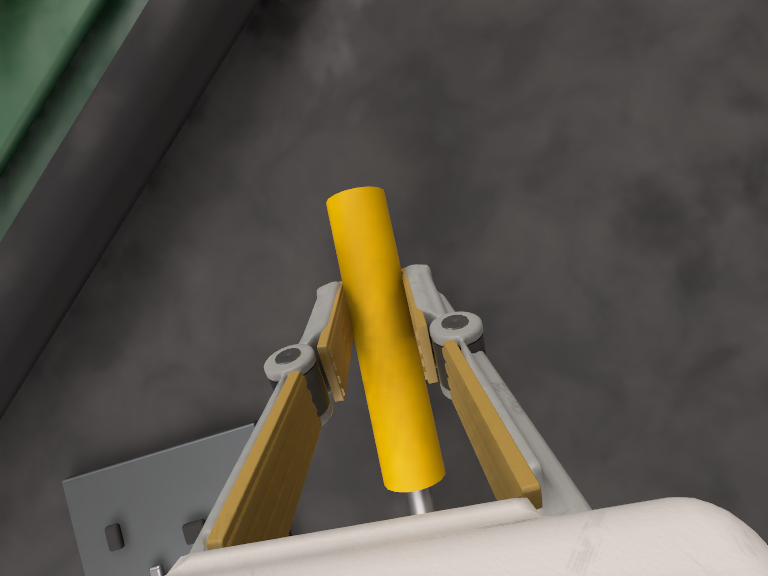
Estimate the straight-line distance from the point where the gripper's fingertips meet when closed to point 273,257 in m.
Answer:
0.098

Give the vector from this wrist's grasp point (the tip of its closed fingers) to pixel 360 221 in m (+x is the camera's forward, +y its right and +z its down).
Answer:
(-0.003, -0.008, -0.040)

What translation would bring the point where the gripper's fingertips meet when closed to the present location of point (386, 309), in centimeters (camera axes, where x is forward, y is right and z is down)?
(-0.5, 0.4, -0.2)

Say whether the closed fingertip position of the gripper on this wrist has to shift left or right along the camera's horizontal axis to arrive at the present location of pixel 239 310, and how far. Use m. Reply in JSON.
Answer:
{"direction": "left", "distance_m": 0.086}

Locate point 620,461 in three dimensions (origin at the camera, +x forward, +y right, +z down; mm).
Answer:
(214, 129, 95)

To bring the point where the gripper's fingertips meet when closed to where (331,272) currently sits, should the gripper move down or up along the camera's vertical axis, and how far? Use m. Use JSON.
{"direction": "up", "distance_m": 0.021}

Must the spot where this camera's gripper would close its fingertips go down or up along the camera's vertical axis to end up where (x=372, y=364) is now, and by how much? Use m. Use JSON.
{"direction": "down", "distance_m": 0.021}

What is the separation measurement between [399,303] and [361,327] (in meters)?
0.019

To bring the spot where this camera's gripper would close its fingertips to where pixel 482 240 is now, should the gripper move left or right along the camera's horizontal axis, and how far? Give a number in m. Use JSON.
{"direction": "right", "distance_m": 0.060}

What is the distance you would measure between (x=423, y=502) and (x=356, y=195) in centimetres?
13.6

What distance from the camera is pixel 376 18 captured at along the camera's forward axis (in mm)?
239

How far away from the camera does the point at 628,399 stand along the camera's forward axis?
0.705 feet

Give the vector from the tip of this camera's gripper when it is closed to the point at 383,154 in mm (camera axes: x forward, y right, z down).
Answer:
(63, 2, -92)

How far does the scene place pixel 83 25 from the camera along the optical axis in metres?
0.236

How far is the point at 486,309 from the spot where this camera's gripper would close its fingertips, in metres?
0.081

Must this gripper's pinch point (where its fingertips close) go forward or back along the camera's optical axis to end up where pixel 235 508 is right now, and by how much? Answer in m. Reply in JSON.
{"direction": "back", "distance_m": 0.093}

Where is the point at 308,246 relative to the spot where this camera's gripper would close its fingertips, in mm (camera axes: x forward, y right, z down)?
(65, -43, -37)

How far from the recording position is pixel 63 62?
0.778 feet

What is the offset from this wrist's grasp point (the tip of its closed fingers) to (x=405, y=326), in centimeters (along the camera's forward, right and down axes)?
(-0.2, 1.2, 0.5)

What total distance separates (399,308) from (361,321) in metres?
0.017
